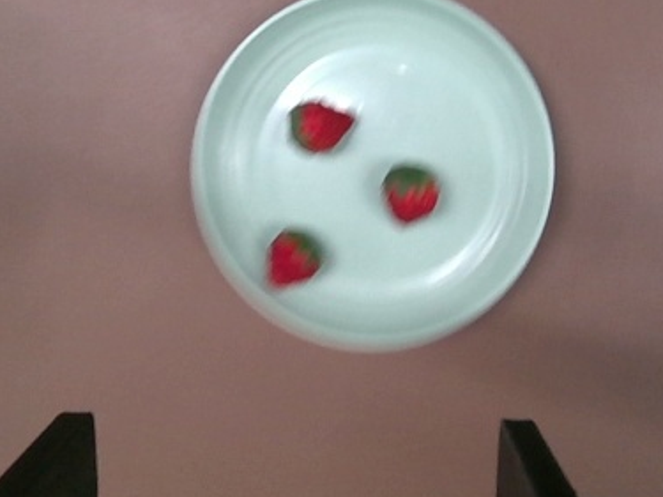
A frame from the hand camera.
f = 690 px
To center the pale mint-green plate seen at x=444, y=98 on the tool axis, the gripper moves 6.8cm to the right and 9.9cm up.
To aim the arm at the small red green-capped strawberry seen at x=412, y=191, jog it 4.8cm to the right and 4.8cm up.
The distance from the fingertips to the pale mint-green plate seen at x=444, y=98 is 26.2cm.
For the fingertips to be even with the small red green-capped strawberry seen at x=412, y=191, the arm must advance 21.1cm.
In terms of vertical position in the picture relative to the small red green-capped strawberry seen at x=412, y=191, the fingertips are further down.
